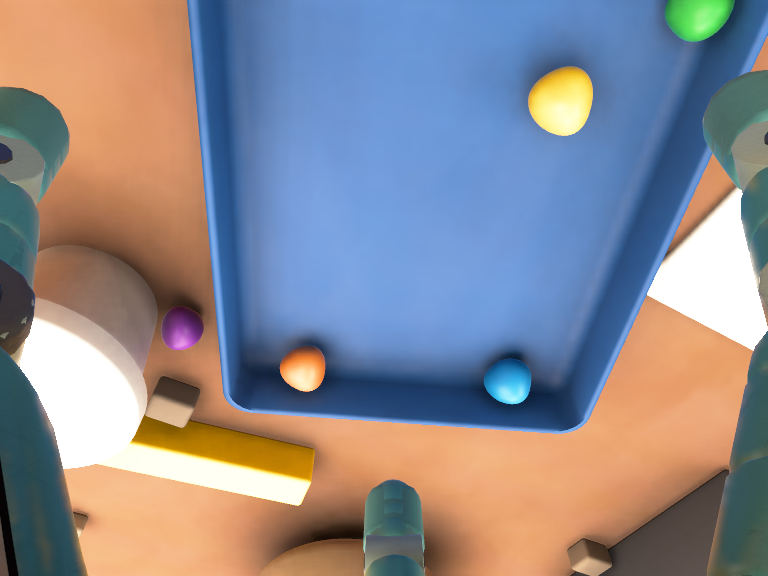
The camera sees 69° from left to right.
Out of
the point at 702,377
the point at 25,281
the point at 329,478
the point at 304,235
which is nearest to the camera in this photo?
the point at 25,281

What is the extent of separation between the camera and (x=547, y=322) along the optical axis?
8.59 inches

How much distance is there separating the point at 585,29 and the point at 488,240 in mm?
71

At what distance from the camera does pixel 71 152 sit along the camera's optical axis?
0.181 metres

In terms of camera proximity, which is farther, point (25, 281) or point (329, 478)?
point (329, 478)

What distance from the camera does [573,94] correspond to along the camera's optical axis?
0.493 feet

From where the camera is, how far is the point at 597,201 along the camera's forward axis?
0.188 meters

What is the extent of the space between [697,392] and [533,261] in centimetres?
10.9

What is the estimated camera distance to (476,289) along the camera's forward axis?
0.685ft

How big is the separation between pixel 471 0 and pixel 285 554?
0.266 meters

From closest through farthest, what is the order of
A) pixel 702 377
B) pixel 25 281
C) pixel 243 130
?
1. pixel 25 281
2. pixel 243 130
3. pixel 702 377

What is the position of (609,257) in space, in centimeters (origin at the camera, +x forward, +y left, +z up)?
(19.9, -8.0, 1.1)

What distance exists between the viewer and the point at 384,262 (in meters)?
0.202

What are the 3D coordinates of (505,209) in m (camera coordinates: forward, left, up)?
(0.189, -0.041, 0.027)

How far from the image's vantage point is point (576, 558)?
30.8 centimetres

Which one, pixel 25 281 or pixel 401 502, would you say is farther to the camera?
pixel 401 502

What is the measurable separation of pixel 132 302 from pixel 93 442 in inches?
1.90

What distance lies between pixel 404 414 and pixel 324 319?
4.8 centimetres

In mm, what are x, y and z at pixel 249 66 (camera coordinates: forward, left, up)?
(162, 39, 64)

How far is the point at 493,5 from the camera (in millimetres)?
153

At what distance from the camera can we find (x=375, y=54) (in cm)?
16.1

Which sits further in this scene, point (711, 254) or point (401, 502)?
point (711, 254)

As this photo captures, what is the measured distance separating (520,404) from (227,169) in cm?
14.5
